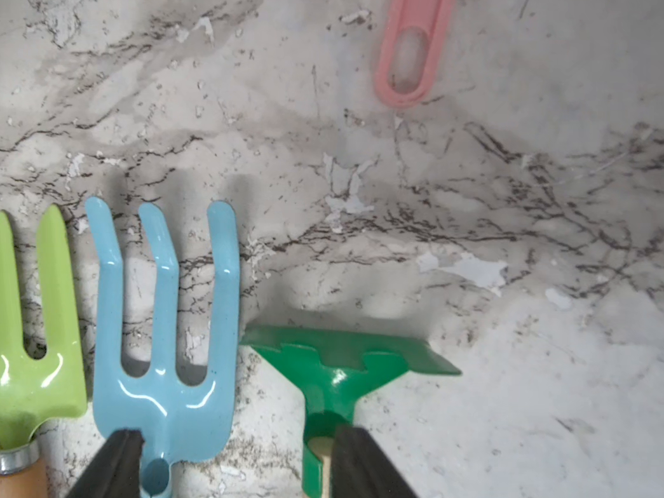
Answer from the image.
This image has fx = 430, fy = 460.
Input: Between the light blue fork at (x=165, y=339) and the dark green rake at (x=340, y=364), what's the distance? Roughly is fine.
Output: 7 cm
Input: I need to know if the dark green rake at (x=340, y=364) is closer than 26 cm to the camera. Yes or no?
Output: yes
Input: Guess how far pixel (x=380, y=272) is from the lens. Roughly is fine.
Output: 18 cm
